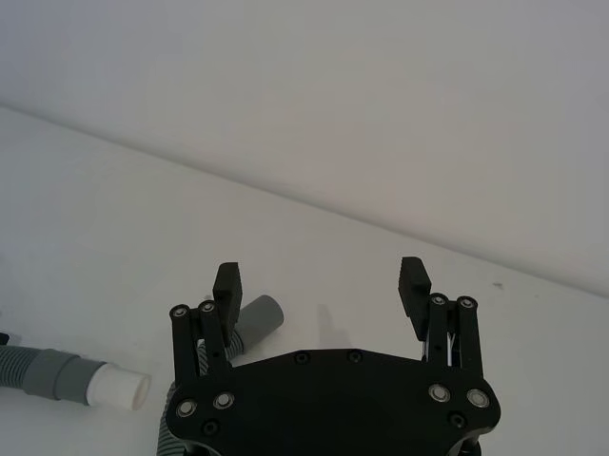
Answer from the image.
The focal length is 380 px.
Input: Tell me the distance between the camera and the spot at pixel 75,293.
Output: 30.5 cm
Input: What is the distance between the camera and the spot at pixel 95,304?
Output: 30.0 cm
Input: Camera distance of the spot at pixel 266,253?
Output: 36.9 cm
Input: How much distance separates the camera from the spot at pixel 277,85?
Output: 38.1 cm
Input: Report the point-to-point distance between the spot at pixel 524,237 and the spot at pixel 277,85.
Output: 30.4 cm
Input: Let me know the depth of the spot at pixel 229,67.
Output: 38.6 cm
